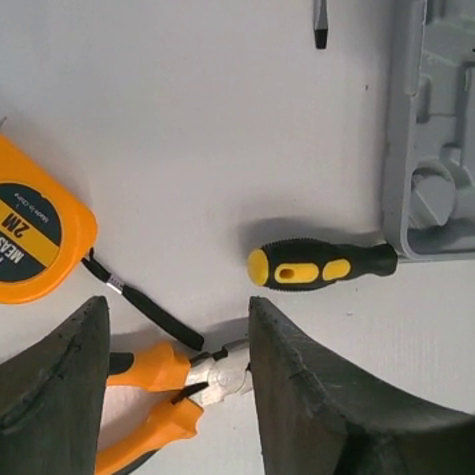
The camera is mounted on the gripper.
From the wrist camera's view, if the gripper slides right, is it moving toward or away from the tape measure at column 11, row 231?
away from
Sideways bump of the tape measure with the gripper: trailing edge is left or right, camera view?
right
